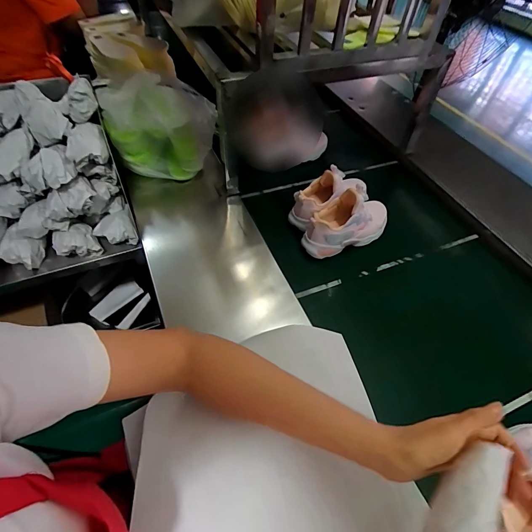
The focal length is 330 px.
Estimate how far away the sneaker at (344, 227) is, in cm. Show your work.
Opposite edges: (309, 254), (379, 201)
Physical span across the view ≈ 19.2 cm
Span in pixels = √((379 - 309)² + (254 - 201)²) = 88 px
Depth = focal length × physical span / span in pixels = 330 × 19.2 / 88 = 72.0 cm
